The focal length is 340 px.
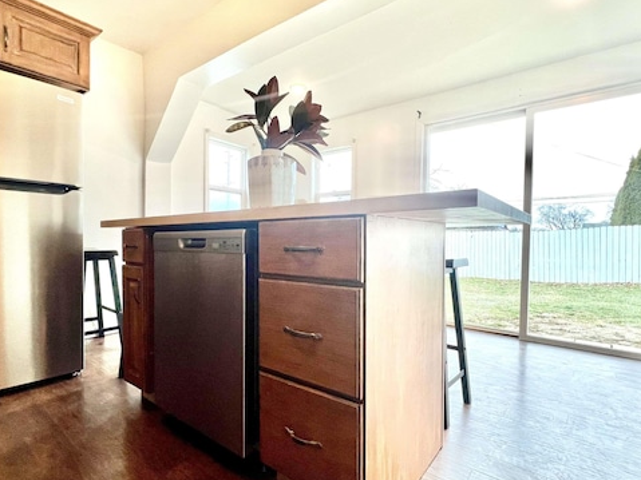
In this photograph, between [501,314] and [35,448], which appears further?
[501,314]

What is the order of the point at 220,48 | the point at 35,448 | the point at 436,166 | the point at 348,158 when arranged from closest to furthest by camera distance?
the point at 35,448 → the point at 220,48 → the point at 436,166 → the point at 348,158

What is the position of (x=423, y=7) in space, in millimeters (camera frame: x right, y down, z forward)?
(685, -1564, 2362)

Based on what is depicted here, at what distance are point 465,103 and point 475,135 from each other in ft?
1.14

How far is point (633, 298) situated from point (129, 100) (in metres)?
4.61

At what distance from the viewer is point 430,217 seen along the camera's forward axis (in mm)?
1034

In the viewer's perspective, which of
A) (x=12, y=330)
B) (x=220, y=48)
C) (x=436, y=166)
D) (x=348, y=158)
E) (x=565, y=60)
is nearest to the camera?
(x=12, y=330)

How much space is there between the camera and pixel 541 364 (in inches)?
96.8

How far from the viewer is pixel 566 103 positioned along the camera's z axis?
122 inches

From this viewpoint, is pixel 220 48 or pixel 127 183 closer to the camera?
pixel 220 48

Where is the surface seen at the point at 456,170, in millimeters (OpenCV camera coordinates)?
(1486, -756, 3820)

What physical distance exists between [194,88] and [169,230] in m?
1.87

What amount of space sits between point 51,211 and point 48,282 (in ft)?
1.34

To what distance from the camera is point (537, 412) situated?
1685mm

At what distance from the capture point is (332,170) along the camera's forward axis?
4.85 m

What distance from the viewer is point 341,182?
15.6ft

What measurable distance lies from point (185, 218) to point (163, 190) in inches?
95.9

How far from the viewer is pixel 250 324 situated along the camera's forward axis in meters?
1.11

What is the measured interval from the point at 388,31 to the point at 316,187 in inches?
55.5

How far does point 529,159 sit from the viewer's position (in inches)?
129

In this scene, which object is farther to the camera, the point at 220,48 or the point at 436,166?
the point at 436,166

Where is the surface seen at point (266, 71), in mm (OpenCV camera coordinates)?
(-537, -1648, 3347)

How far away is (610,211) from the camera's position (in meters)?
2.95
